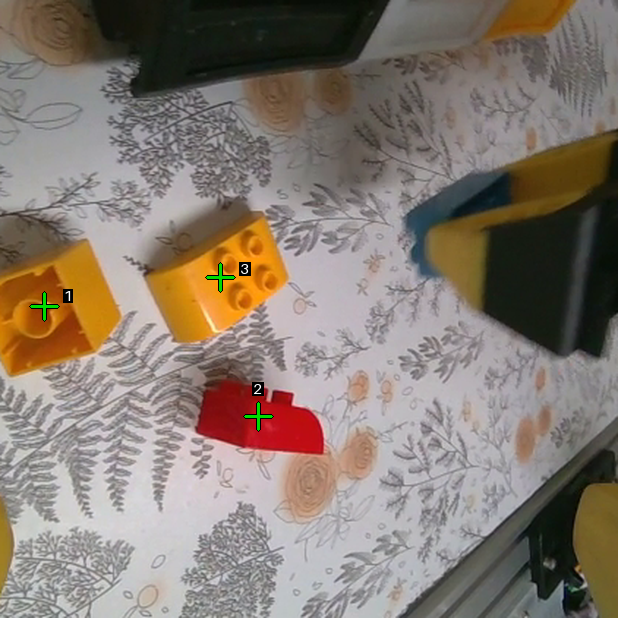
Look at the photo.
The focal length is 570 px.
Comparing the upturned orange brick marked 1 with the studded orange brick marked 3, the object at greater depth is the studded orange brick.
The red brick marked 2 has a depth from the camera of 226 millimeters.
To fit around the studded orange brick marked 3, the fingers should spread 34 millimeters.
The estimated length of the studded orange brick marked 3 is 57 millimeters.
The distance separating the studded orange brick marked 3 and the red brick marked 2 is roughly 57 millimeters.
